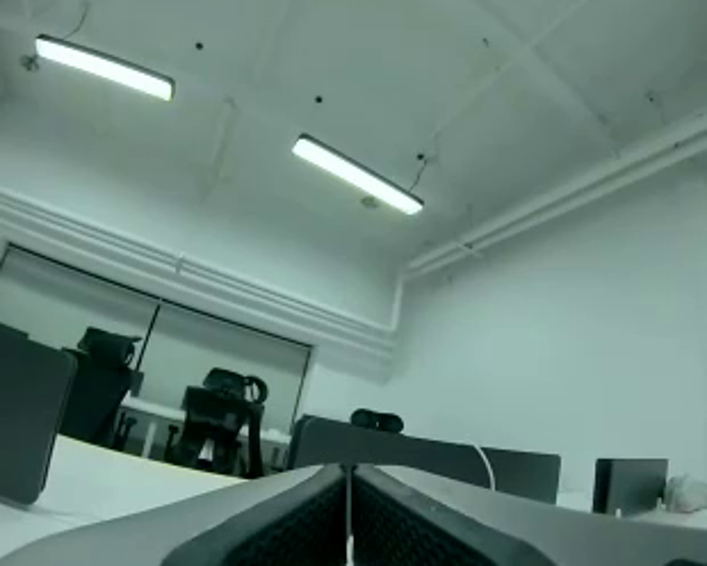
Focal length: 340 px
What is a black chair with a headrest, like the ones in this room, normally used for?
It is normally used for sitting on, usually while working at a desk.

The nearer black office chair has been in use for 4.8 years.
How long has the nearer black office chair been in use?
It has been in use for 4.8 years.

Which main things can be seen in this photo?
The photo shows ceiling lights, pipes along the walls, black office chairs, dark panels or screens, white desks and part of a gripper.

How far away from the viewer does the glazed partition at x=153, y=334 sit? (in m) No need to be exact. Answer in JSON.
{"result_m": 3.5}

Of the point at x=311, y=151 and the point at x=311, y=224, which is a longer way from the camera? Answer in JSON.
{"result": "point at x=311, y=224"}

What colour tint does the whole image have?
A slight green tint.

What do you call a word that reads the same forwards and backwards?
A palindrome.

